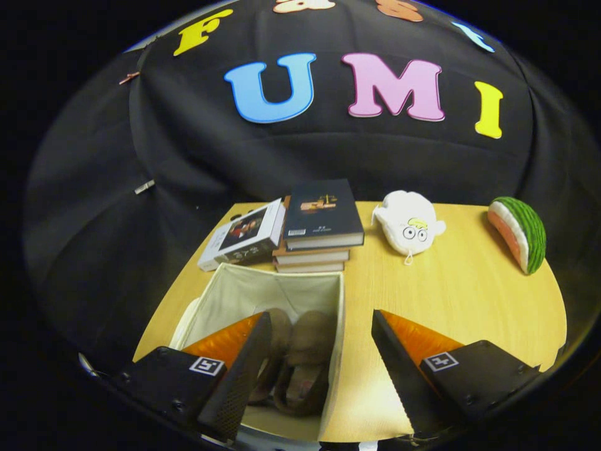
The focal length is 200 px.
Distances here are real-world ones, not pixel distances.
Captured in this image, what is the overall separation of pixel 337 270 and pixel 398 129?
1.957 ft

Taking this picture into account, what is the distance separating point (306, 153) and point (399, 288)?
0.608 m

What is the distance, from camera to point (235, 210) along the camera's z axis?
85.5cm

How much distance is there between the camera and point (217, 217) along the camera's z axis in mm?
940

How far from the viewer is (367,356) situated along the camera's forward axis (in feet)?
0.919

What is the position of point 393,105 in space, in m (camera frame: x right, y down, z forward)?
(0.306, -0.489, 0.546)

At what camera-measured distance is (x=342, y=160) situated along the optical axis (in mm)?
721

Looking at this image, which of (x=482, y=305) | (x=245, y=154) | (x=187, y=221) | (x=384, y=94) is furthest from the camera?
(x=187, y=221)

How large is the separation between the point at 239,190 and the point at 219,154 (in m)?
0.200

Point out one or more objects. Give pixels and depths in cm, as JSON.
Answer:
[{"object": "storage box", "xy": [292, 294], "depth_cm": 31.1}, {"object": "counter", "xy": [456, 294], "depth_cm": 33.2}, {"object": "boxed book", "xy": [243, 237], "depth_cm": 50.7}]

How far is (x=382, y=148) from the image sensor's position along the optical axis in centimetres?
66.2

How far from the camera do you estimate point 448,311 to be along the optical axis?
12.02 inches

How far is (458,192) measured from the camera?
69.6 cm

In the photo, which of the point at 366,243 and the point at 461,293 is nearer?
the point at 461,293

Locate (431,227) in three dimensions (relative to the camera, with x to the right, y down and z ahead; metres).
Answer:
(0.313, 0.003, 0.425)

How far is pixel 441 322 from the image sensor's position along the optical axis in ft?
0.955

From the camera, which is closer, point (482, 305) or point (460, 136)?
point (482, 305)

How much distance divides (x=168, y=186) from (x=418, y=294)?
1060 millimetres
